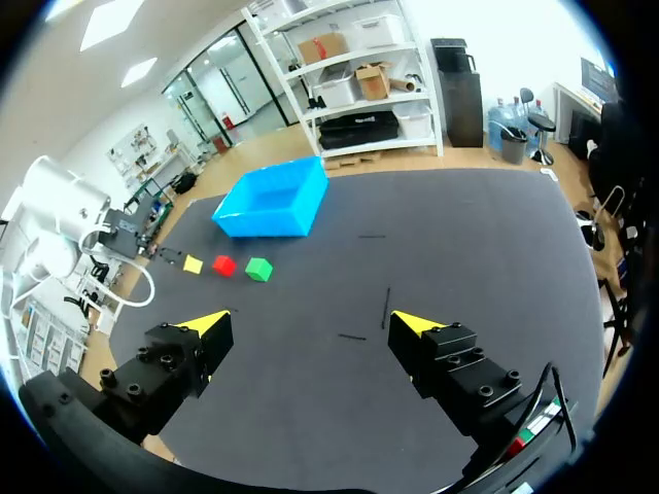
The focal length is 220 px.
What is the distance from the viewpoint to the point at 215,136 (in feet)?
12.25

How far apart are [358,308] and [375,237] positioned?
0.400 ft

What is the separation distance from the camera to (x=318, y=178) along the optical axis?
1.423ft

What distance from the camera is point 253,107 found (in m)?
3.29

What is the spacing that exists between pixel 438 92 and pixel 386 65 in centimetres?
53.2

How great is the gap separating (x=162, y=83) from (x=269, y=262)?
498.4 centimetres

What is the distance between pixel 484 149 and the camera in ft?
4.41

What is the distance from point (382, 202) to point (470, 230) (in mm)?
168

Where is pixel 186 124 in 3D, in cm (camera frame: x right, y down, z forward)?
(-271.2, -240.2, 346.0)

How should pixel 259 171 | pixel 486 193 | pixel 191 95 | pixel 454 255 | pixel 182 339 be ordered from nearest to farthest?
pixel 182 339 < pixel 454 255 < pixel 486 193 < pixel 259 171 < pixel 191 95

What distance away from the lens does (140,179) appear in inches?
118.61

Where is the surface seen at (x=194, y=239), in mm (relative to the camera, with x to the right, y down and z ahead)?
(-369, -1, 579)

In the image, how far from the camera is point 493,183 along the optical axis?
0.30 m

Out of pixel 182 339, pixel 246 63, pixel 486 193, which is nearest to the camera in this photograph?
pixel 182 339

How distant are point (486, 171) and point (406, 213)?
218 mm

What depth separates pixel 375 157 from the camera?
1752mm

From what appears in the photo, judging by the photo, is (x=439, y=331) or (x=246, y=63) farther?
(x=246, y=63)

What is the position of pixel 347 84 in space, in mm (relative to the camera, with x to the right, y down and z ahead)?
(218, -1132, 1292)

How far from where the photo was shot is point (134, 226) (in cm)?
25.5

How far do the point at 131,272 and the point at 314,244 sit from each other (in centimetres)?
360.6

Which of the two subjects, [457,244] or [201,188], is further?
[201,188]

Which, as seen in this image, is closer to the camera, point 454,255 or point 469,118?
point 454,255

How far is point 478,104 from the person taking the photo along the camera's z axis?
1107mm
